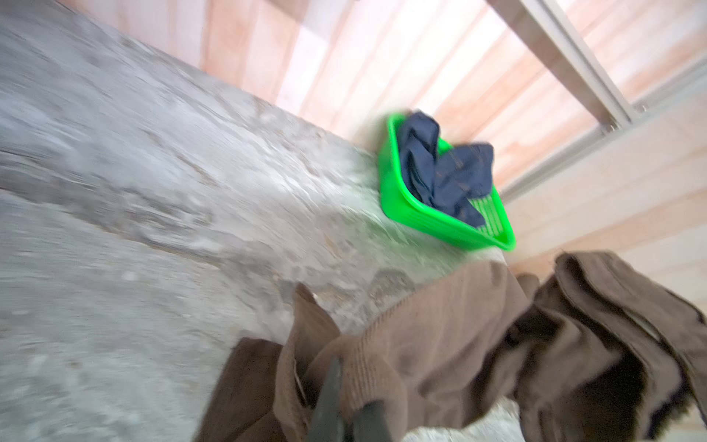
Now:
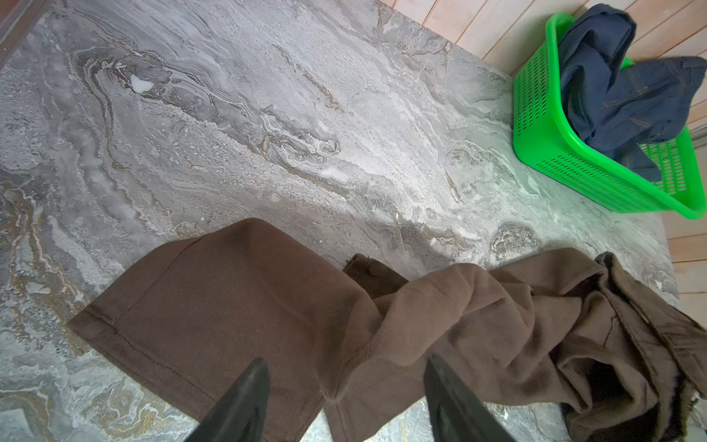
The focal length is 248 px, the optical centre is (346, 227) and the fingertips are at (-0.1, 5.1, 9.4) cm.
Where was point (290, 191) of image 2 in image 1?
[151, 267]
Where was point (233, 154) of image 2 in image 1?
[79, 235]
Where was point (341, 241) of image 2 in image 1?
[212, 312]
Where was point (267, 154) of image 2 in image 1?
[125, 231]
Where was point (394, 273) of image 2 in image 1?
[277, 346]
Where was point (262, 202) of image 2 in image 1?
[113, 282]
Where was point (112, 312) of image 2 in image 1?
out of view
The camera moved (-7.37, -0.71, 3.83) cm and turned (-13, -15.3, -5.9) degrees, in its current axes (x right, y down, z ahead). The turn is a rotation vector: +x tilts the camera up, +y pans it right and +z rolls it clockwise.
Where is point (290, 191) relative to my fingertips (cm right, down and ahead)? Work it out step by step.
In image 1: (151, 267)
Lens distortion: small
Corrected for the turn = (151, 267) rotated by (13, 15.3, 5.9) degrees = (242, 194)
Parallax in x = 242 − 290 = -48 px
Pixels from centre = 242 − 346 = -104 px
Depth = (focal length × move right − pixels from centre × move ahead) / parallax = (248 × (-7.37) − (-104) × 3.83) / (-48) = (-1827.76 − (-398.32)) / (-48) = -1429.44 / (-48) = 29.8 cm
Right of the camera ≈ -6.7 cm
Down from the camera ≈ -4.1 cm
From the fingertips = (right, down, depth) − fingertips = (-6.7, -4.1, 29.8) − (-0.1, 5.1, 9.4) = (-6.6, -9.2, 20.4) cm
Would the fingertips close on that exact spot? no
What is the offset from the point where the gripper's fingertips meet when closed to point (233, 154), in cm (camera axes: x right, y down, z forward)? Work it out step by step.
In image 1: (79, 235)
Lens distortion: small
Corrected for the turn = (79, 235) rotated by (13, 15.3, 5.9) degrees = (190, 162)
Parallax in x = 190 − 233 = -43 px
Pixels from centre = 190 − 346 = -156 px
Depth = (focal length × move right − pixels from centre × move ahead) / parallax = (248 × (-7.37) − (-156) × 3.83) / (-43) = (-1827.76 − (-597.48)) / (-43) = -1230.28 / (-43) = 28.6 cm
Right of the camera ≈ -13.0 cm
Down from the camera ≈ -7.9 cm
From the fingertips = (right, down, depth) − fingertips = (-13.0, -7.9, 28.6) − (-0.1, 5.1, 9.4) = (-12.9, -13.0, 19.2) cm
Would the fingertips close on that exact spot? no
